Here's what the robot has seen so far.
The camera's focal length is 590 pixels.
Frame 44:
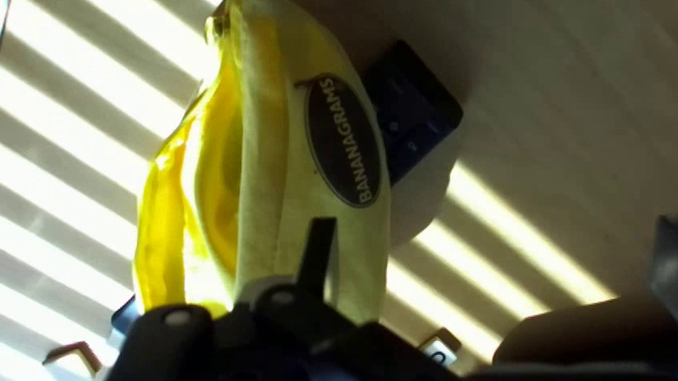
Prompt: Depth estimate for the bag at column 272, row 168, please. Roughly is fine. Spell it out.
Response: Nineteen centimetres.

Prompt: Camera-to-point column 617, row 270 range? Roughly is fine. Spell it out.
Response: Thirty-one centimetres.

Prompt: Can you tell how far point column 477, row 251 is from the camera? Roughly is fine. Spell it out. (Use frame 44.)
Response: Thirty centimetres.

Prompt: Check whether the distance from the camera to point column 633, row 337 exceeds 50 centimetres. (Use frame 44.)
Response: No.

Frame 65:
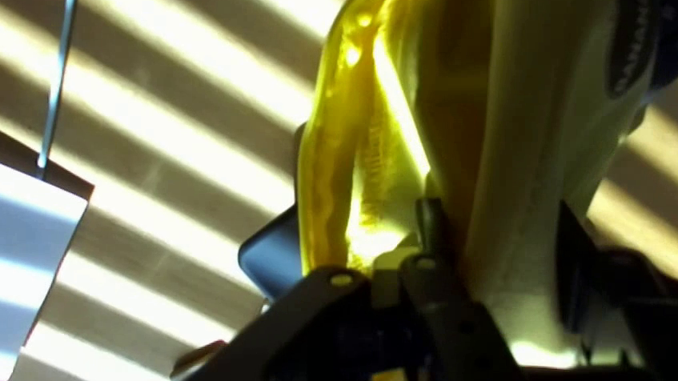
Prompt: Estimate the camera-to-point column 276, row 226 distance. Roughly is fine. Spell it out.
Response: Eighteen centimetres.

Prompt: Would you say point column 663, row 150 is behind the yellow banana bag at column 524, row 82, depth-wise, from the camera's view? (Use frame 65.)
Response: Yes.

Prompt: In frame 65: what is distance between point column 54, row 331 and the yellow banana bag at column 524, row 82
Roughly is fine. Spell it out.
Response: Nineteen centimetres.

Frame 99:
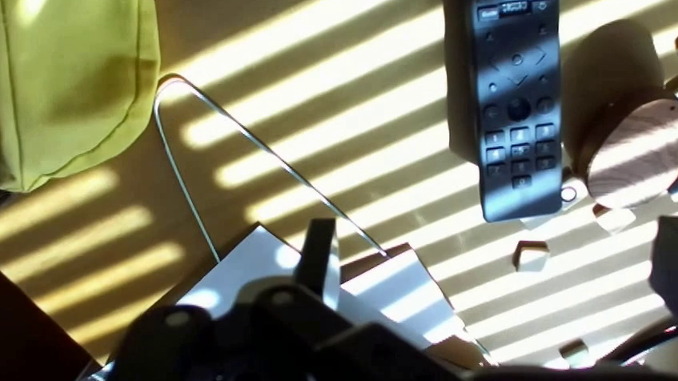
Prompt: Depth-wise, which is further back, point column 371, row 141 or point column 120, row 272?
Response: Point column 120, row 272.

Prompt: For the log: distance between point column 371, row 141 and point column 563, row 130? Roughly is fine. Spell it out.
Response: Eleven centimetres.

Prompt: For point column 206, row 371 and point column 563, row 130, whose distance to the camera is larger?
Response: Point column 563, row 130.

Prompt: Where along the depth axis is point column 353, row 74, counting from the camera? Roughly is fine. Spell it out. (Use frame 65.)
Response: Fifteen centimetres.

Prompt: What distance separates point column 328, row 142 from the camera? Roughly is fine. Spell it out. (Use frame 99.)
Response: Thirty-three centimetres.

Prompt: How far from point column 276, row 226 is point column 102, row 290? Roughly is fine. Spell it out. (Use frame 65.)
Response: Eight centimetres.

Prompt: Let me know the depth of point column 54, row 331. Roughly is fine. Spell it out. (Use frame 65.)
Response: Twenty-two centimetres.

